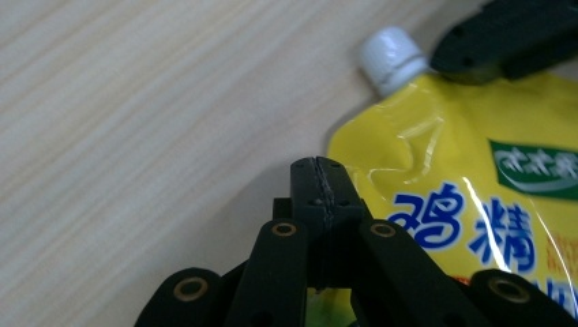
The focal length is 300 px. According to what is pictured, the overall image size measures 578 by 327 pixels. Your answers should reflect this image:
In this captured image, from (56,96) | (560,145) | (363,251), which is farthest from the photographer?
(56,96)

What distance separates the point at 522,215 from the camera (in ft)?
0.336

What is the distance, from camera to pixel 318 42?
0.129m

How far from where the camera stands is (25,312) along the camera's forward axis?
105 millimetres

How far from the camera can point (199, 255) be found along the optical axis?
11.0 cm

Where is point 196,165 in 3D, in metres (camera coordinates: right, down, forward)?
(-0.036, 0.001, 0.117)

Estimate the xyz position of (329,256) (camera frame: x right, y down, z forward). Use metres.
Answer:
(0.011, 0.025, 0.078)

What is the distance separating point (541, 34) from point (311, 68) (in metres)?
0.077

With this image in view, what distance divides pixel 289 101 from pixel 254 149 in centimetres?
2.5

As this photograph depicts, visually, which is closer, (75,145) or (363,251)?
(363,251)

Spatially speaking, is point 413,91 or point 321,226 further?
point 413,91

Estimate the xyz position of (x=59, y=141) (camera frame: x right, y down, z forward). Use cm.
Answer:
(-9.2, -0.9, 11.7)

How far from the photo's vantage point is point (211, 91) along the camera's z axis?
0.403ft

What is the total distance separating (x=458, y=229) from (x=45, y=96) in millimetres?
166

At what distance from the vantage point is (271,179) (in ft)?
0.382

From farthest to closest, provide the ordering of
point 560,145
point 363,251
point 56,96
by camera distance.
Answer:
1. point 56,96
2. point 560,145
3. point 363,251

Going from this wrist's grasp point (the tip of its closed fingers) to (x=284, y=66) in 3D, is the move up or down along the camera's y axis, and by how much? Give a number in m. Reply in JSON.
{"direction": "up", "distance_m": 0.049}

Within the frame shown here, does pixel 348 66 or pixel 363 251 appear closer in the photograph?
pixel 363 251

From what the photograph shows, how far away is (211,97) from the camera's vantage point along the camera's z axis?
122 millimetres

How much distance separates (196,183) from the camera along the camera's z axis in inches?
4.54

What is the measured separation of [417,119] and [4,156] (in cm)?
15.4

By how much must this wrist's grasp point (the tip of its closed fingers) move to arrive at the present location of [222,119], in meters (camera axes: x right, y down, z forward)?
(-0.037, -0.026, 0.007)

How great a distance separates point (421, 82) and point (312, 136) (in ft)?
0.145

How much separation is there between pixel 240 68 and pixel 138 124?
4.8 cm

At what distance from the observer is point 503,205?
102mm

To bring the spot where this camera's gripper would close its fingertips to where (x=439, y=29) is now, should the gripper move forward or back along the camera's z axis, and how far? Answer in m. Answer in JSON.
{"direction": "forward", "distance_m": 0.018}

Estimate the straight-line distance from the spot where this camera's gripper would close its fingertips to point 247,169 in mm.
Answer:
27
